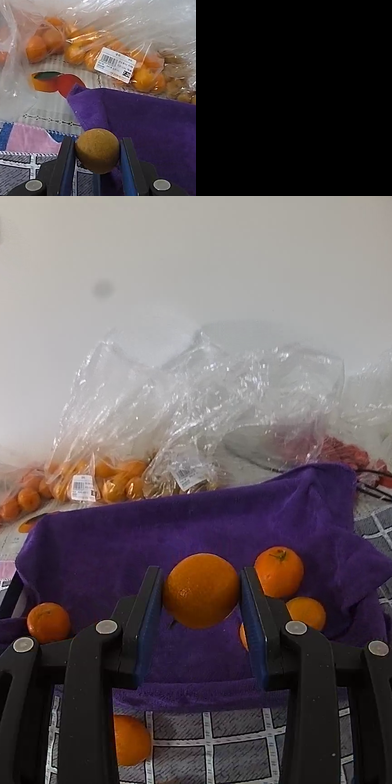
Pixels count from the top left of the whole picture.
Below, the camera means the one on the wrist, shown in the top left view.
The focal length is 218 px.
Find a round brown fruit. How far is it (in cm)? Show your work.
Location: (97, 150)
Endpoints: (75, 148), (118, 153)
Size in pixels = sqrt((118 - 75)^2 + (153 - 148)^2) = 43 px
Physical size: about 2.3 cm
Distance = focal length * physical size / size in pixels = 218 * 2.3 / 43 = 11.7 cm
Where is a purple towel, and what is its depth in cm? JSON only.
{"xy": [171, 133], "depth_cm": 28.0}
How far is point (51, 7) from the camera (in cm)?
35.0
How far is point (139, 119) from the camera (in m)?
0.266
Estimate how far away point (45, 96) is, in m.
0.271
